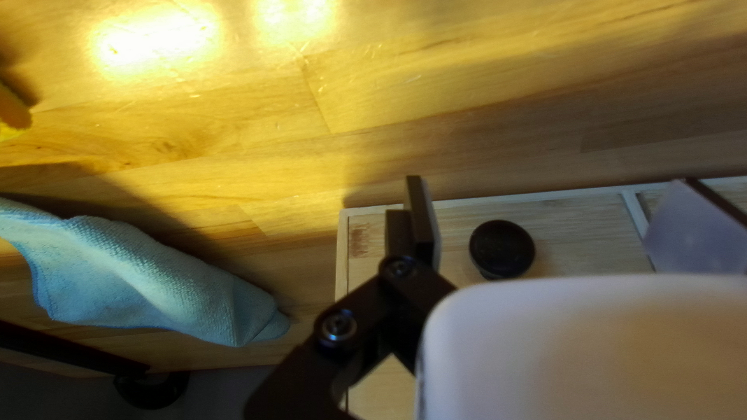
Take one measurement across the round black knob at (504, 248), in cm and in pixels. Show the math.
True size ≈ 3.0 cm
Endpoints: (469, 251), (534, 246)
Size in the image = √((534 - 469)² + (251 - 246)²) = 65 px
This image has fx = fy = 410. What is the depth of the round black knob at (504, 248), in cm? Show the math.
Distance = focal length × true size / size in the image = 410 × 3.0 / 65 = 18.9 cm
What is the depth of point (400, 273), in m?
0.100
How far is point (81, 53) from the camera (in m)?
0.158
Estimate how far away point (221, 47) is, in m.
0.156
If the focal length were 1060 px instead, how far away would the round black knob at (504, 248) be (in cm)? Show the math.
Distance = focal length × true size / size in the image = 1060 × 3.0 / 65 = 48.9 cm
